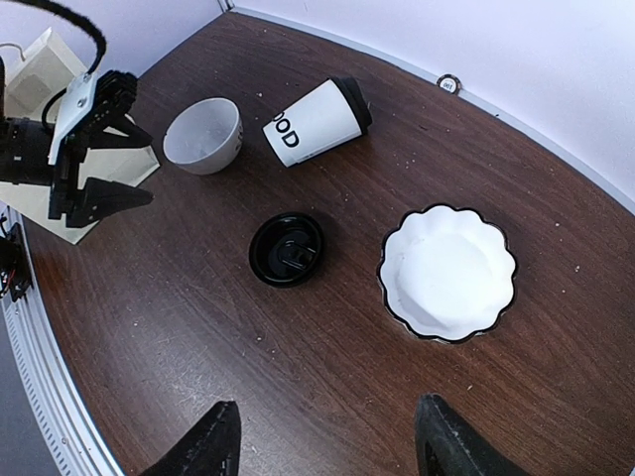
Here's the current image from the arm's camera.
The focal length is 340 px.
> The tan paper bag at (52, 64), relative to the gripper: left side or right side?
Left
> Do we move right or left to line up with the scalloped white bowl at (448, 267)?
Right
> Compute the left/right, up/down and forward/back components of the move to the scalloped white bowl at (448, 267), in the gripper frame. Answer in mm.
Right: 131 mm, down: 79 mm, forward: 235 mm
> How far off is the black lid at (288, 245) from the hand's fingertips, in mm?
300 mm
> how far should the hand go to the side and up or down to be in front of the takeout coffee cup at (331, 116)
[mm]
Right: 8 mm, up: 63 mm
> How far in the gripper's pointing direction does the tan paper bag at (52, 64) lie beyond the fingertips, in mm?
261 mm
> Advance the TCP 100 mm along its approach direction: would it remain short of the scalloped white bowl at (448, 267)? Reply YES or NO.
YES
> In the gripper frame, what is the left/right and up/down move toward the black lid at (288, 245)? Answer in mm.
Left: 42 mm, down: 78 mm
